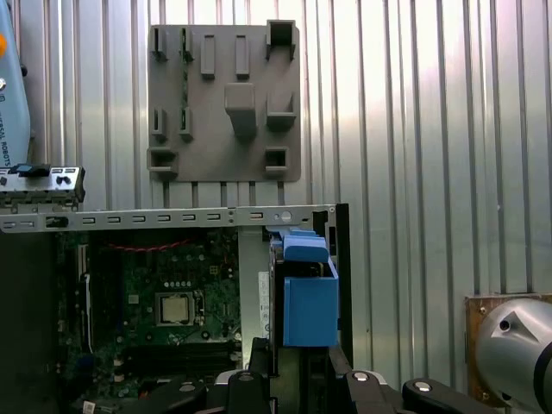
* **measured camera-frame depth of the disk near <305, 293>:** 125mm.
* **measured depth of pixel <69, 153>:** 463mm.
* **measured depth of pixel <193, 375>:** 447mm.
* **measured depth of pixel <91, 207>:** 463mm.
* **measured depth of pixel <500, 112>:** 489mm.
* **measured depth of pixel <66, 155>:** 463mm.
